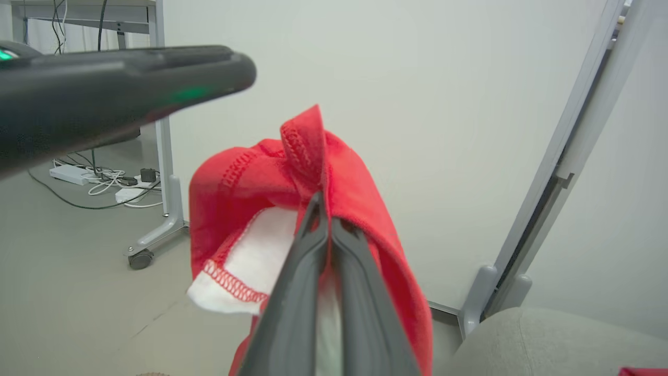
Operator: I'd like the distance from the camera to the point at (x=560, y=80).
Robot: 18 in
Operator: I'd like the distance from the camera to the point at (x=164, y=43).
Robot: 27 in
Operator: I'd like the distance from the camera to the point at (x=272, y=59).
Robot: 24 in
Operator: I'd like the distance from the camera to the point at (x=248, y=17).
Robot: 23 in
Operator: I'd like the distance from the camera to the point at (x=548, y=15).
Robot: 17 in
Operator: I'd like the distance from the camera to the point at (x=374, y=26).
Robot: 21 in
